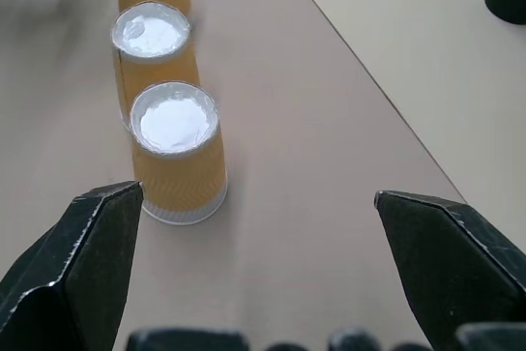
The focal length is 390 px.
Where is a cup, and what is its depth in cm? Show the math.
Location: (177, 147)
Endpoints: (133, 159), (223, 147)
Size in pixels = √((223 - 133)² + (159 - 147)²) = 91 px
Physical size ≈ 5.2 cm
Distance from the camera = focal length · physical size / size in pixels = 390 · 5.2 / 91 = 22.3 cm
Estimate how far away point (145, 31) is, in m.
0.237
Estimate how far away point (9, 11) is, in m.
0.370
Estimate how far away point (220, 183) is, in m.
0.258
